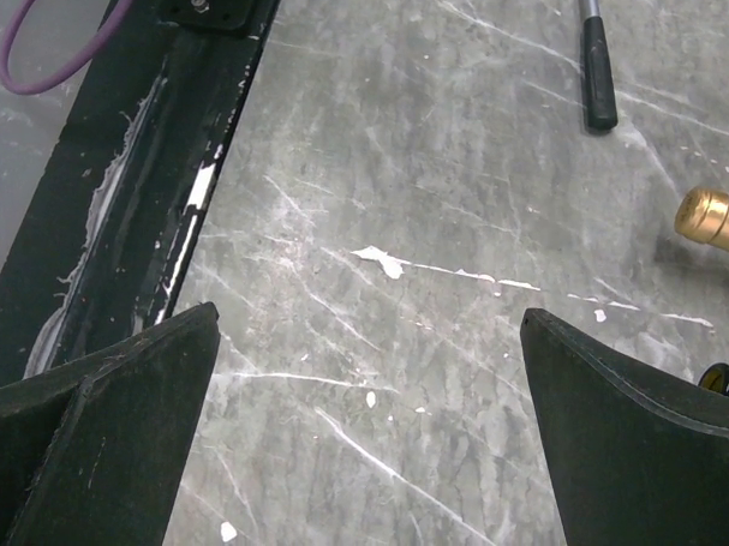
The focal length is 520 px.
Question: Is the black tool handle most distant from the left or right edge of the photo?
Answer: left

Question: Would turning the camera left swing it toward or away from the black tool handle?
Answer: away from

